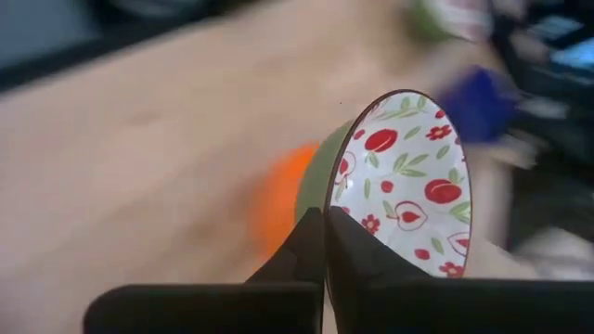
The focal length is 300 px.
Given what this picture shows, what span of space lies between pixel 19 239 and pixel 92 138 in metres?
0.08

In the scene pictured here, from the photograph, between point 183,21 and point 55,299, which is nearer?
point 55,299

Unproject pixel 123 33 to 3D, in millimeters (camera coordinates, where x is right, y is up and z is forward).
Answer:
(-140, 112, 244)

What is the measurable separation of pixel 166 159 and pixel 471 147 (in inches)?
16.25

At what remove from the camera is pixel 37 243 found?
19.5 centimetres

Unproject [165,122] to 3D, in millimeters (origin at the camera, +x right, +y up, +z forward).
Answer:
(-107, 40, 247)

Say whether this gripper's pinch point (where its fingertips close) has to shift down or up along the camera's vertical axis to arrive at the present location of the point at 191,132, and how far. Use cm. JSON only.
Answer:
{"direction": "up", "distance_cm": 5.1}

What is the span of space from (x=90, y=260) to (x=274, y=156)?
0.540 ft

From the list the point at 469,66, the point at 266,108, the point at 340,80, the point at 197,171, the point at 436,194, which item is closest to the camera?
the point at 436,194

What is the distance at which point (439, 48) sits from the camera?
0.45 meters

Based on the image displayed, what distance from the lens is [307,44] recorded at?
33.1cm

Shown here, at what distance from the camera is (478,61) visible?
49.3 cm

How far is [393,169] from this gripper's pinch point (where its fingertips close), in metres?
0.07

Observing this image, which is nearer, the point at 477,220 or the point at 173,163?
the point at 173,163

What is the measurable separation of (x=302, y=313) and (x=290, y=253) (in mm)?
35

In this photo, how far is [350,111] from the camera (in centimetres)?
34.2

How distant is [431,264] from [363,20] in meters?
0.33

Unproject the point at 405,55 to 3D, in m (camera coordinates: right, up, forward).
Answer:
(0.150, 0.157, 0.408)

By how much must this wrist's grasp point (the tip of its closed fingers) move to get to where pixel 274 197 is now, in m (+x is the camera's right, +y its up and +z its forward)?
(-0.030, -0.006, 0.166)

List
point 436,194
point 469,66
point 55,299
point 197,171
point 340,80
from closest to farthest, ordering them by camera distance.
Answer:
1. point 436,194
2. point 55,299
3. point 197,171
4. point 340,80
5. point 469,66

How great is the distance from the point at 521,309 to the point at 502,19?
25.51 inches

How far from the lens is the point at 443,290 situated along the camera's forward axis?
3.6 centimetres

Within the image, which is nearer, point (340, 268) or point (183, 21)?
point (340, 268)

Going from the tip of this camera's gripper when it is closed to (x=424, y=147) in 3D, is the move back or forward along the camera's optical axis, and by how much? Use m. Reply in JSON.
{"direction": "forward", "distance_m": 0.050}

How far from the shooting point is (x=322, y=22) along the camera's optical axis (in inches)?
13.69

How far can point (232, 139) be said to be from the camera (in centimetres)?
27.1

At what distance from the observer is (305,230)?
0.273 ft
